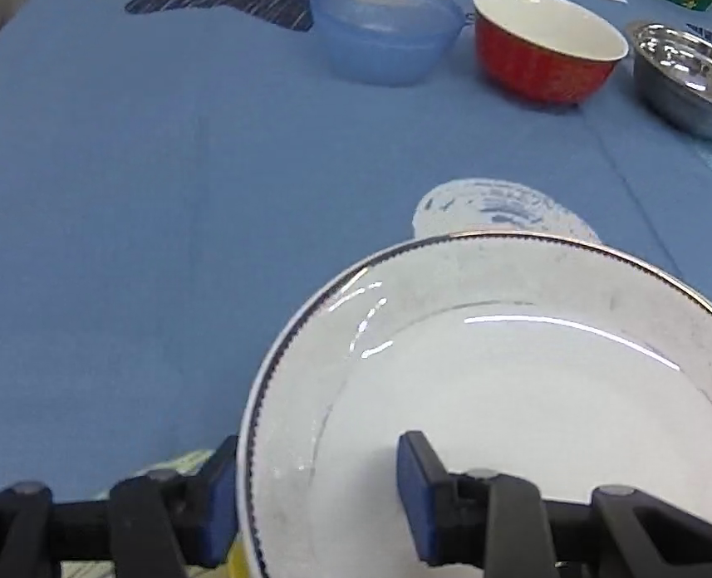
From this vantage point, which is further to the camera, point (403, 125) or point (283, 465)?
point (403, 125)

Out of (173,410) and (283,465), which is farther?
(173,410)

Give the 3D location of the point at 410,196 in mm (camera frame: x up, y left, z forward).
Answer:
(47, -27, 309)

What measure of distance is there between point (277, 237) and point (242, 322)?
1.99 inches

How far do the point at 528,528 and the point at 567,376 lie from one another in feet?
0.349

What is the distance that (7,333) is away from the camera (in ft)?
0.733

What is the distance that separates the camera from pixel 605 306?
7.59 inches

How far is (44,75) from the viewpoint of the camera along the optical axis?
0.353 m

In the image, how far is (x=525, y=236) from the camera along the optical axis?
0.195 m

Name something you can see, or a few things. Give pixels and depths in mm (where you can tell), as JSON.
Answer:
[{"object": "plate", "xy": [537, 400], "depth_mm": 175}, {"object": "steel bowl", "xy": [702, 90]}, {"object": "red bowl", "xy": [544, 42]}, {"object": "blue worktop", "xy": [162, 209], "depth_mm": 281}, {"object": "blue bowl", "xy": [382, 26]}]

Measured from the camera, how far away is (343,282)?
0.169 m

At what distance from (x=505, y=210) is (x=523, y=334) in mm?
139

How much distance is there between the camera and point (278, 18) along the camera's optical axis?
1.431 ft

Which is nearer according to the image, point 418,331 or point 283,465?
point 283,465

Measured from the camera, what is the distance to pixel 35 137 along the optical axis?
1.012 feet

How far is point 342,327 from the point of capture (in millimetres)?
166

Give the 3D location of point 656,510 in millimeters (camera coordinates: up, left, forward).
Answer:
(-35, -48, 86)
